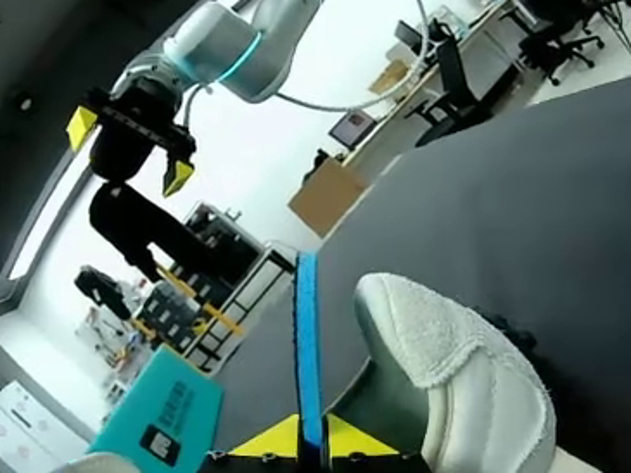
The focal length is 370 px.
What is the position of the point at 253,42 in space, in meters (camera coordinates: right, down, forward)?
(-0.087, -0.280, 0.465)

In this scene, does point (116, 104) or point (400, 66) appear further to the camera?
point (400, 66)

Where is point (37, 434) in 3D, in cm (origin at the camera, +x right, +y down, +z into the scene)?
(-233.2, 155.0, 202.7)

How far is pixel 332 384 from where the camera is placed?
33.5 cm

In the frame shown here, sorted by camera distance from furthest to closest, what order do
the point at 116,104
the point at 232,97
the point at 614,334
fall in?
the point at 232,97, the point at 116,104, the point at 614,334

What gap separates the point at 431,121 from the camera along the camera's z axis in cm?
251.1

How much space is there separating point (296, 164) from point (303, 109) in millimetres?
519

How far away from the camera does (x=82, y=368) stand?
307.5cm

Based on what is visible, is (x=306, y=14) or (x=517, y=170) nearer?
(x=517, y=170)

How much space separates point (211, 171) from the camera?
310.3 cm

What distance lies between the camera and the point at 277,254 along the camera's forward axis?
287.7cm

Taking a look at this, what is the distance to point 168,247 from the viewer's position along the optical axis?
214.4 centimetres

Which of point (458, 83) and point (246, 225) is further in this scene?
point (246, 225)

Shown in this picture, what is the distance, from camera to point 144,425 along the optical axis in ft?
1.360

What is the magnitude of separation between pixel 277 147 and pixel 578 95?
296.2cm

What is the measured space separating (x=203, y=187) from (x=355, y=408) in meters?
3.171

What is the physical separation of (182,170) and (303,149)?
2.941 m

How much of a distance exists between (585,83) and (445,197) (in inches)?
98.15

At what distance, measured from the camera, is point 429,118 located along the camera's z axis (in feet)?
8.244

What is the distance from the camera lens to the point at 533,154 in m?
0.325

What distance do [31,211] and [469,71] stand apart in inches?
174.17

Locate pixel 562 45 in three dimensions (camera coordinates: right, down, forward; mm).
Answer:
(2038, -1677, 2233)

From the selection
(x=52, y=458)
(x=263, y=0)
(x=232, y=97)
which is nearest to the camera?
(x=263, y=0)
